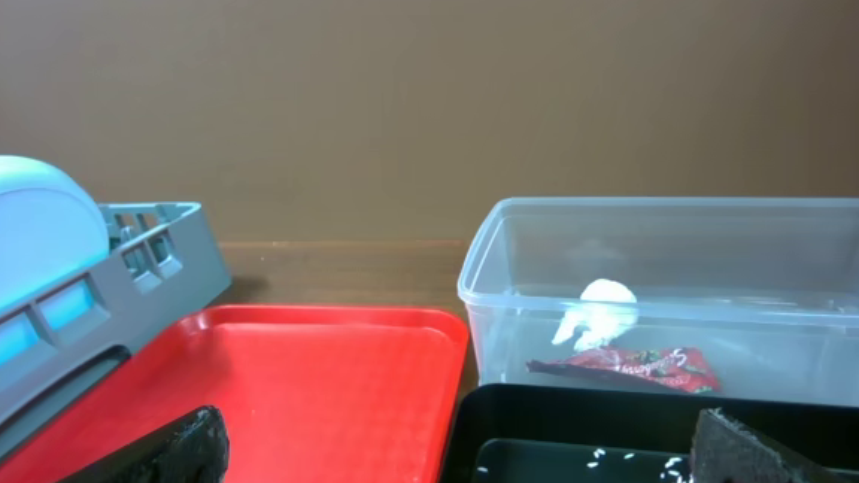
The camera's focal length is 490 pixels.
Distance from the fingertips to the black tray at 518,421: 245mm.
